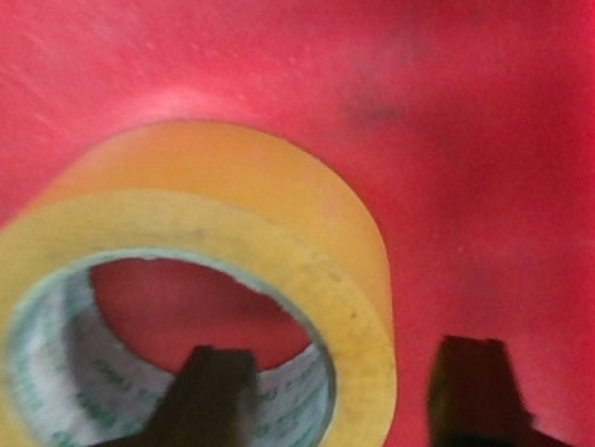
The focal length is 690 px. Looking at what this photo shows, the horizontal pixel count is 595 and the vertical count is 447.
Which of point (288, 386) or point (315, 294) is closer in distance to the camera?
point (315, 294)

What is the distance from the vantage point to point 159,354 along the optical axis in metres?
0.239

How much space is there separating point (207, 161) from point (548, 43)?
0.098 metres

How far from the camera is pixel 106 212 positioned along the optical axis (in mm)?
160

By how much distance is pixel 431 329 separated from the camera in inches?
8.86

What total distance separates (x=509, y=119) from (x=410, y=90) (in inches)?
1.18

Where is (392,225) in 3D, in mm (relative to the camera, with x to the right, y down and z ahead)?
(29, 0, 209)

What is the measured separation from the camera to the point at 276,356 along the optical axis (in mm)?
235

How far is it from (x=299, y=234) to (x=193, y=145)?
0.041 meters

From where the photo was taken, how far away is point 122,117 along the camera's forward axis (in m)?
0.202

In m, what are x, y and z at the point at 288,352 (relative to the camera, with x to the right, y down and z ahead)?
(-0.002, 0.042, 0.234)

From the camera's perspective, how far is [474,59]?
18.3 centimetres

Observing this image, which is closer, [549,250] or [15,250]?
[15,250]

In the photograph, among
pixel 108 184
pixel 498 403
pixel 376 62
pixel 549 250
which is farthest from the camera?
pixel 549 250

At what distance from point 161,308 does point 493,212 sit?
11.0 centimetres

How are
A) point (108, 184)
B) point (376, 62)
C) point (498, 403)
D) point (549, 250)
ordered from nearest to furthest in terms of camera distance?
1. point (498, 403)
2. point (108, 184)
3. point (376, 62)
4. point (549, 250)

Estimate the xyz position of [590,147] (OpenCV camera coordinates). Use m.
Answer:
(0.086, -0.022, 0.191)

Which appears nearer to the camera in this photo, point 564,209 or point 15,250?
point 15,250

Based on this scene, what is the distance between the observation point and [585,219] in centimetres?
20.2

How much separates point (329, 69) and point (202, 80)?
0.036 meters

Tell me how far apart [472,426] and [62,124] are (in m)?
0.147

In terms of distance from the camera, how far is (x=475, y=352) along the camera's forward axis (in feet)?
0.446

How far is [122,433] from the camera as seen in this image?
0.712ft
